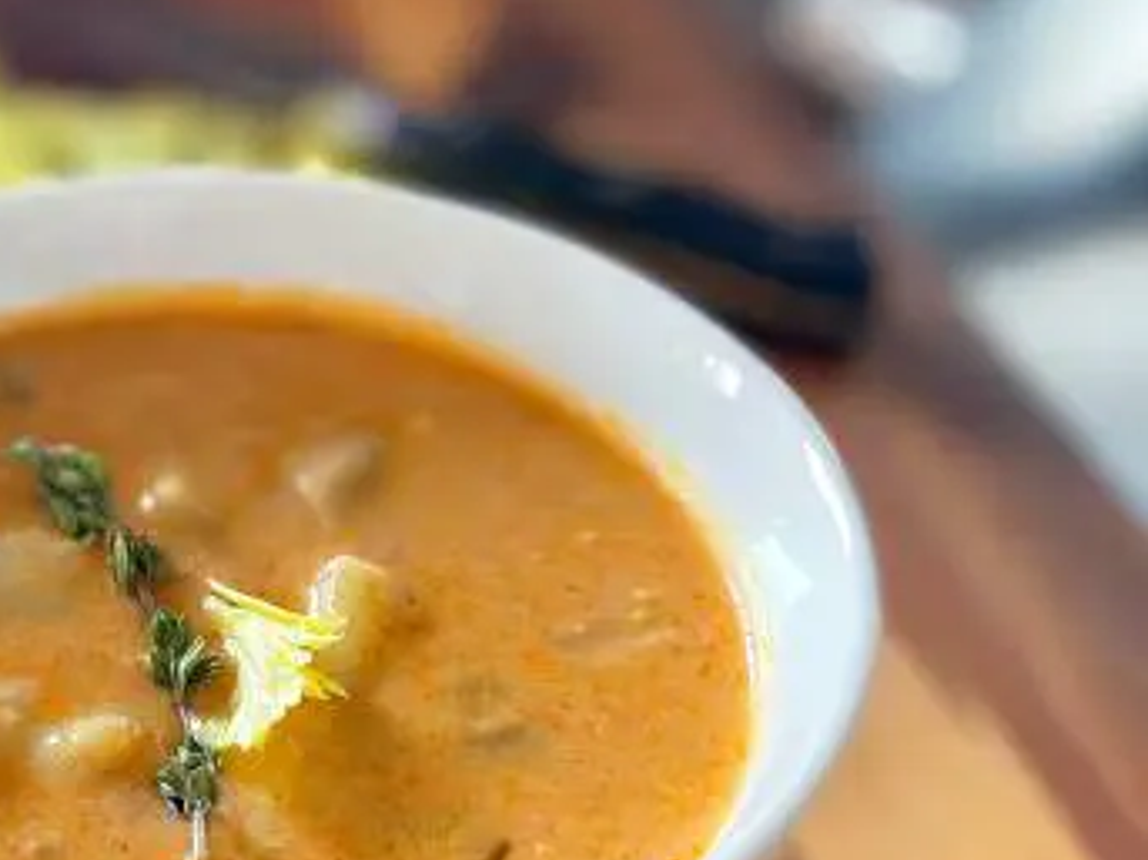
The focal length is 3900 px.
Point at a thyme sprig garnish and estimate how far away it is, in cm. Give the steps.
Position in the image: (162, 624)
Endpoints: (68, 446), (205, 858)
Apparent size = sqrt((205 - 68)^2 + (858 - 446)^2) = 434 px
Actual size ≈ 4.7 cm
Distance from the camera = focal length * actual size / apparent size = 3900 * 4.7 / 434 = 42.2 cm
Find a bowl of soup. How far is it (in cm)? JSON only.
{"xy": [195, 714], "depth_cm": 40.9}
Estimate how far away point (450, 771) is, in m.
0.407
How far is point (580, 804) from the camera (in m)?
0.405
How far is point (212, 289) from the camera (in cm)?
48.0
